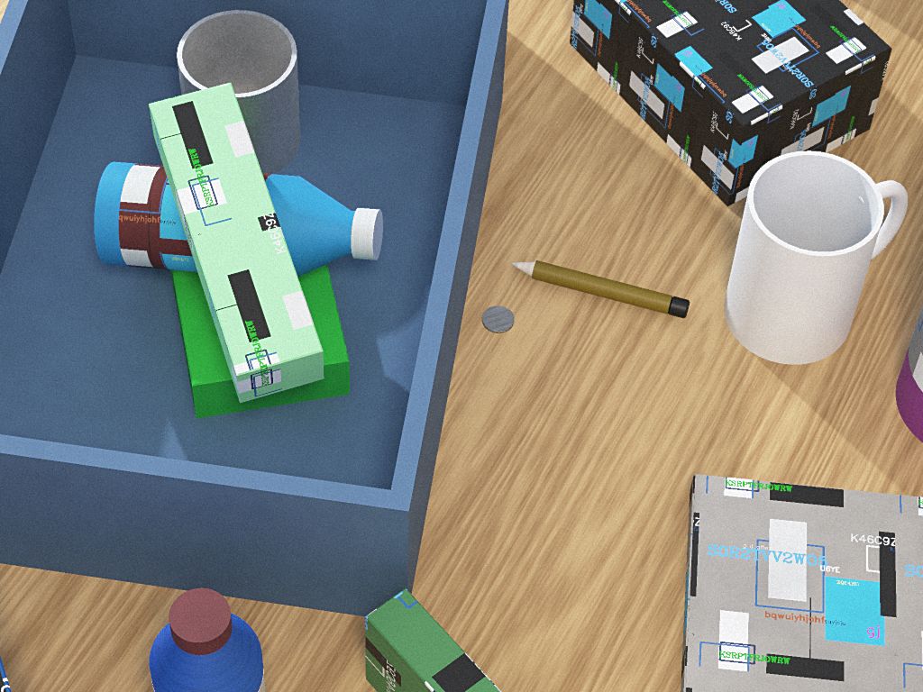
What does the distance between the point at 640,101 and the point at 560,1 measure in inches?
4.60

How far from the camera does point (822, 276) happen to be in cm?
125.9

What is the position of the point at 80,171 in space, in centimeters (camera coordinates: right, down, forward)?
(-24.6, -11.3, 139.9)

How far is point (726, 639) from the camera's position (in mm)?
1197

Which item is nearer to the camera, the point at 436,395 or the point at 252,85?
the point at 436,395

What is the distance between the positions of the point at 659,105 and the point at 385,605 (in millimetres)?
437

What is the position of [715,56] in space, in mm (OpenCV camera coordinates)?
(161, -184, 1372)

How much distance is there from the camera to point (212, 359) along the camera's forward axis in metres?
1.27

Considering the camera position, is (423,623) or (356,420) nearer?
(423,623)

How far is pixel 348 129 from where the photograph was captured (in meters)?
1.43

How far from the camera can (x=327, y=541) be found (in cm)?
115.7

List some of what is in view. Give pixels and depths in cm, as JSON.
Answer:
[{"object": "coin", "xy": [498, 319], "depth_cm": 134.2}]

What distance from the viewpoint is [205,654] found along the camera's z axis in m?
1.05

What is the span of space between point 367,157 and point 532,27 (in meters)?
0.17

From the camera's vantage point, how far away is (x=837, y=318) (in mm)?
1303

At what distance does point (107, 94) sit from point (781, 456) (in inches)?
20.01

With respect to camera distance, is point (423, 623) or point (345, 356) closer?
point (423, 623)

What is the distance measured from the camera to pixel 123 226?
4.171ft
